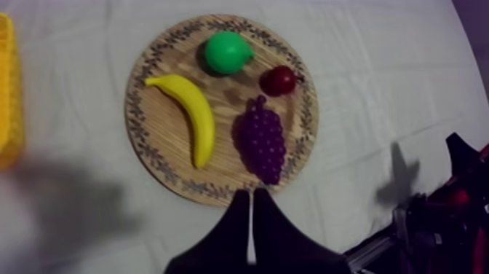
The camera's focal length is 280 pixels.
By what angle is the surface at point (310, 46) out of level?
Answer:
Approximately 0 degrees.
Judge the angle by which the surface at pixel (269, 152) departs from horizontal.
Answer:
Approximately 15 degrees.
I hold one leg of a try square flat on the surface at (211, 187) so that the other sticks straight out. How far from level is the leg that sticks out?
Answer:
Approximately 82 degrees.
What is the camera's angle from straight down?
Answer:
Approximately 21 degrees.
